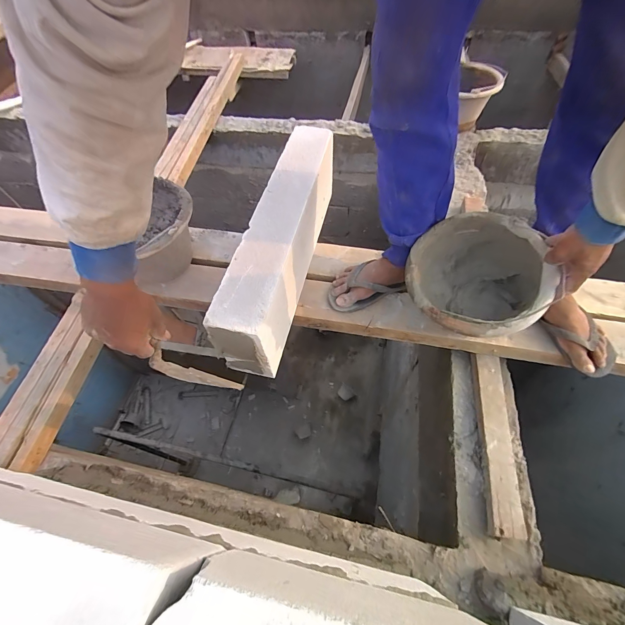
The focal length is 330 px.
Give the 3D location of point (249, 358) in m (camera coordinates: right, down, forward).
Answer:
(-0.119, 0.086, 0.618)

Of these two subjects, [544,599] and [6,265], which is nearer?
[544,599]

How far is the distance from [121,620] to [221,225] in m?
1.634

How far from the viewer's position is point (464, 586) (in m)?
0.570

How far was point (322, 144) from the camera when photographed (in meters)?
0.776

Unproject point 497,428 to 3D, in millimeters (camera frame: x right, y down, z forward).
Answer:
(381, 239, 675)

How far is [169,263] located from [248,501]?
58.8 centimetres

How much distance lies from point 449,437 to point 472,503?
12.6 cm

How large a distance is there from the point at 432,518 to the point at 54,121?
39.15 inches

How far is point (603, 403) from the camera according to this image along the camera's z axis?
1750 mm

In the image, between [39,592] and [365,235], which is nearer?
[39,592]

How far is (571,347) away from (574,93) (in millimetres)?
456

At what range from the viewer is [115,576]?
25.3 centimetres

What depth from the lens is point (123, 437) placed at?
2275mm

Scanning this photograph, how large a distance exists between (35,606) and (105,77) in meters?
0.405

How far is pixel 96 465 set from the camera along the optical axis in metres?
0.706

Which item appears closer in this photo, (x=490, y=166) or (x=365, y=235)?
(x=490, y=166)

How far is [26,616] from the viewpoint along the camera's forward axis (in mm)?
244

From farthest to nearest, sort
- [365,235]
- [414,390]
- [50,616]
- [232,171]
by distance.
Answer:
[365,235], [232,171], [414,390], [50,616]

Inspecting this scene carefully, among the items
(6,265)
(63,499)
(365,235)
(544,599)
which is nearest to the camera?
(63,499)

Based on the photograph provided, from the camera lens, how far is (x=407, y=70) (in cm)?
44.4

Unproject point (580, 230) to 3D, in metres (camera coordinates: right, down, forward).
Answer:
(0.379, -0.116, 0.464)

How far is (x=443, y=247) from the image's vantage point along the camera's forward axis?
719mm
